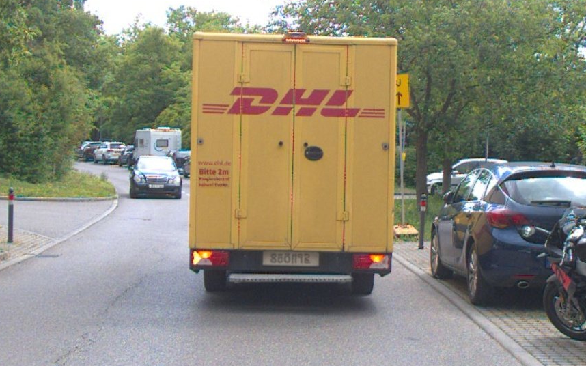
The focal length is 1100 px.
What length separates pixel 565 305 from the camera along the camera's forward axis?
948cm

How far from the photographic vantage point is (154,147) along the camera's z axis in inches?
2993

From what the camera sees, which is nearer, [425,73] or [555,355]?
[555,355]

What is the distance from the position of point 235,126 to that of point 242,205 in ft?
2.44

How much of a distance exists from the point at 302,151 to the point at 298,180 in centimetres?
28

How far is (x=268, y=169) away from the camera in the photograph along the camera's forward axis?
1094cm

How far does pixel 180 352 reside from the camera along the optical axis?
8766 mm

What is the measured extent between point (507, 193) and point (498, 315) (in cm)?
135

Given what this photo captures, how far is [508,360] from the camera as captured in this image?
8545mm

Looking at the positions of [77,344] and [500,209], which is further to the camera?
[500,209]

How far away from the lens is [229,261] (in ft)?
36.1

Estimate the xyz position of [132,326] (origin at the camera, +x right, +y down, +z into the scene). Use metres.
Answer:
(-1.46, 1.24, 10.10)

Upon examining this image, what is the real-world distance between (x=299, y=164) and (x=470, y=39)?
1400 cm

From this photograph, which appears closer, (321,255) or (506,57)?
(321,255)

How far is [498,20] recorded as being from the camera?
23651 mm

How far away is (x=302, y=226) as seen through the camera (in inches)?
430

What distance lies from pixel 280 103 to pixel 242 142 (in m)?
0.52

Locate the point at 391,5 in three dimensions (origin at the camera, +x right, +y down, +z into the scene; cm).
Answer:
(213, -365, 2372)

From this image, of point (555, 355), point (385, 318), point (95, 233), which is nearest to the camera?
point (555, 355)

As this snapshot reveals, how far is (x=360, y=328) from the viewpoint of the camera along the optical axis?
10.0 metres

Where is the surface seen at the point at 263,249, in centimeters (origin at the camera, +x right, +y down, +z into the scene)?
(-29, 63, 1095)

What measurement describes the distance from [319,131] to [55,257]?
7.46 meters

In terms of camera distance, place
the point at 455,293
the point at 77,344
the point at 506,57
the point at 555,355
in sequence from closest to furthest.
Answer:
the point at 555,355 < the point at 77,344 < the point at 455,293 < the point at 506,57
